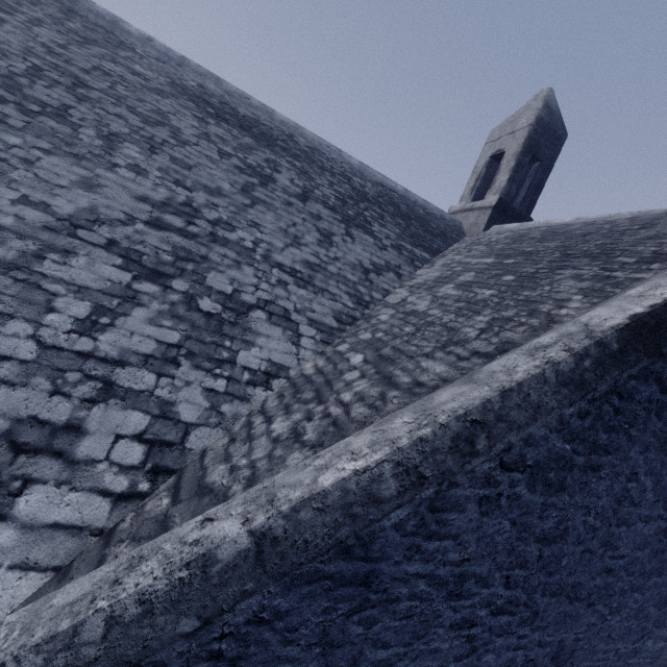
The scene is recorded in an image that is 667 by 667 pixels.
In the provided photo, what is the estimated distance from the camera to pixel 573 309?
3.20 meters

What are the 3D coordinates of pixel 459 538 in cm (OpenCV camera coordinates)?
(83, 136, 221)

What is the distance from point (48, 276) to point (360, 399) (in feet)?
10.5

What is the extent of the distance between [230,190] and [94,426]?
12.6 feet

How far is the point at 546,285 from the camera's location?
3.92 meters

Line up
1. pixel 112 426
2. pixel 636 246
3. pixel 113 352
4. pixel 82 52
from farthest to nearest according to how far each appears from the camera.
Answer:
pixel 82 52 > pixel 636 246 > pixel 113 352 > pixel 112 426

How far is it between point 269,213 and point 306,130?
3458 mm

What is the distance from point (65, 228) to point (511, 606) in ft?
17.9

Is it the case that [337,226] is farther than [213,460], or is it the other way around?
[337,226]

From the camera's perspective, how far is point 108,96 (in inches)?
198

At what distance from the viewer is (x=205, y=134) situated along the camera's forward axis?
223 inches

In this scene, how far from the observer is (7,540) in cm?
224

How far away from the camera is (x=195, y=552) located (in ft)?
5.63

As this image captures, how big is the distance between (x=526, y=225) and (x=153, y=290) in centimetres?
753

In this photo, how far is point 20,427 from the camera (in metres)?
2.56

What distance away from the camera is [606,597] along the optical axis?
10.4ft

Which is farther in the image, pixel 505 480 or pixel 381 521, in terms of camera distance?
pixel 505 480

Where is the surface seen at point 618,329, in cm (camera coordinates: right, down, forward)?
(203, -3, 238)

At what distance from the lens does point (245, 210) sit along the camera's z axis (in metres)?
5.09

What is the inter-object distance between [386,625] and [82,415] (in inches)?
110

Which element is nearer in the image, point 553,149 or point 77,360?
point 77,360

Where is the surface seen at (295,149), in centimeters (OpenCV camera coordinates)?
(-79, -383, 694)

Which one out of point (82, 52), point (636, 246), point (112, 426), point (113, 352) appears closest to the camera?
point (112, 426)
